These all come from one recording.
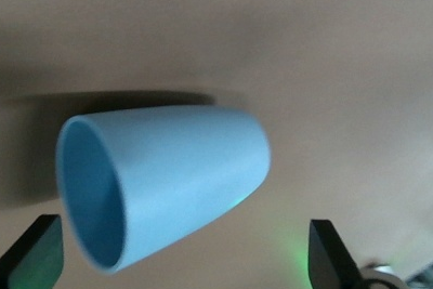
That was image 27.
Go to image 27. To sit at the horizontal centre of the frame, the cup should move right.
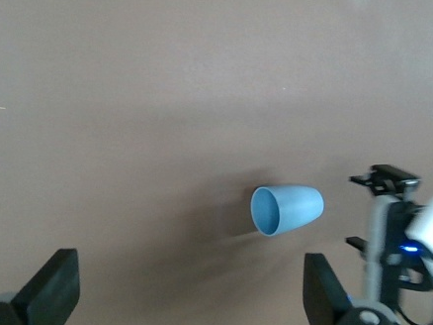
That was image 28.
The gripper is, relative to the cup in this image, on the left.
